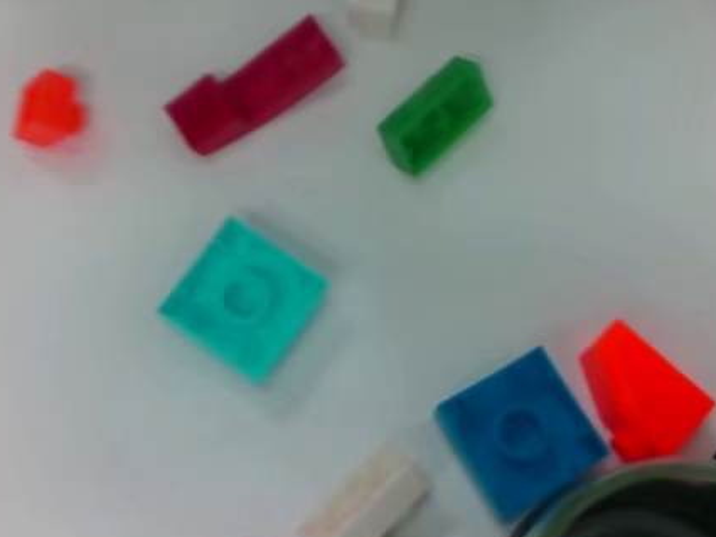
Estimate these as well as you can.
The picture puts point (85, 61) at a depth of 12 inches.
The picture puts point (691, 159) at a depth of 12 inches.
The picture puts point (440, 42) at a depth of 12 inches.
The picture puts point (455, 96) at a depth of 11 inches.
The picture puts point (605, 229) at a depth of 11 inches.
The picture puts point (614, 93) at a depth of 12 inches.
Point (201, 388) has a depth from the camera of 10 inches.
